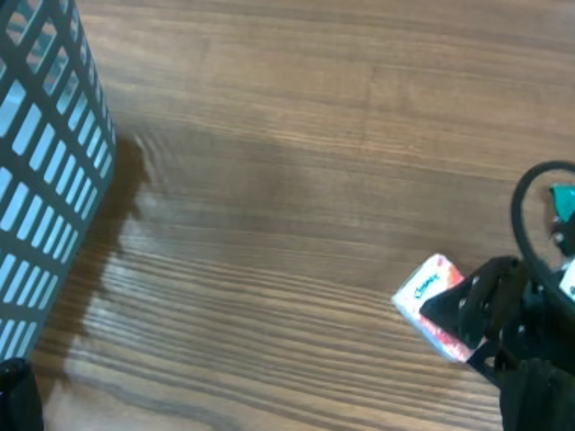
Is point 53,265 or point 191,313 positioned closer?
point 53,265

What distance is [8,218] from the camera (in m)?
0.258

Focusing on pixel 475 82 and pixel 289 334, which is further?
pixel 475 82

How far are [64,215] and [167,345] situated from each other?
0.452ft

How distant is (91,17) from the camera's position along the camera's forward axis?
49.2 centimetres

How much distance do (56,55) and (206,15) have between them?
0.279m

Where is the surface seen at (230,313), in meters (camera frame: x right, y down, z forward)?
(-0.048, 0.083, 0.414)

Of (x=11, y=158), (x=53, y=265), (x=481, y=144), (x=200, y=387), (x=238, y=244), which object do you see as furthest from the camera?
(x=481, y=144)

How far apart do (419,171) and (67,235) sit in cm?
30.9

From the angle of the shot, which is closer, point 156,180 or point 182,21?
point 156,180

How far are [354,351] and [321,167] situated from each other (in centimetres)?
16.7

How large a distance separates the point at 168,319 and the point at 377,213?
0.205m

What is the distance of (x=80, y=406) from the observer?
0.387 m

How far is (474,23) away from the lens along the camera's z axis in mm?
513

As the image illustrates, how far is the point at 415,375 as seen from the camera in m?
0.408

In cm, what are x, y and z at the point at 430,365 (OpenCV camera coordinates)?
(11.9, 12.5, 41.1)

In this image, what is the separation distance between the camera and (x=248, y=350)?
1.334 feet

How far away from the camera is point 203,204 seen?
0.440 metres

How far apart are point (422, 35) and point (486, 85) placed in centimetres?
8.2

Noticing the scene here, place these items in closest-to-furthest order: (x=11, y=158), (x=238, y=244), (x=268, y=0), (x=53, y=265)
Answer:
(x=11, y=158) → (x=53, y=265) → (x=238, y=244) → (x=268, y=0)

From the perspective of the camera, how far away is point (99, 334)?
0.403 metres

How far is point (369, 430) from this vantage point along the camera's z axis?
0.395m

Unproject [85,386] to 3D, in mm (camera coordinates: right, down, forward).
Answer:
(-163, 138, 392)
